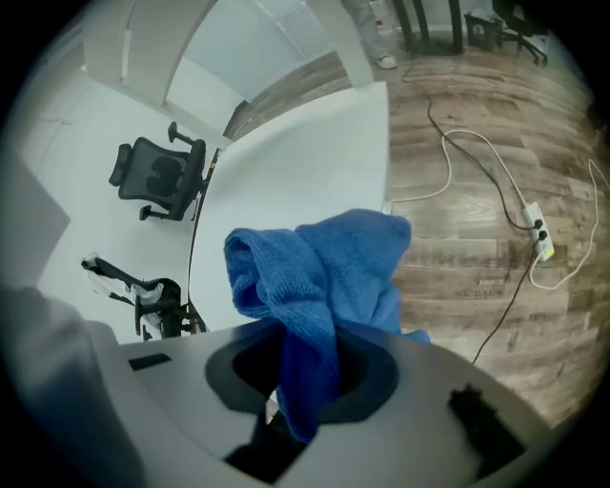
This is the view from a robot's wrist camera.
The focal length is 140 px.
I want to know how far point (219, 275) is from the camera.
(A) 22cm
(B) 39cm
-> (A) 22cm
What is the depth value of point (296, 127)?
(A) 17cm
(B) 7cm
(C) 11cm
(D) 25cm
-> (A) 17cm
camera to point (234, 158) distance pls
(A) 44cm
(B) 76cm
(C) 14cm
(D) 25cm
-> (D) 25cm
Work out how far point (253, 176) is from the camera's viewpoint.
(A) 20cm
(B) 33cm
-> (A) 20cm
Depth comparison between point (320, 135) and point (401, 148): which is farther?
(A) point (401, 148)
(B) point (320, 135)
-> (A) point (401, 148)
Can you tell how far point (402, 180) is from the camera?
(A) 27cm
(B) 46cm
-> (B) 46cm
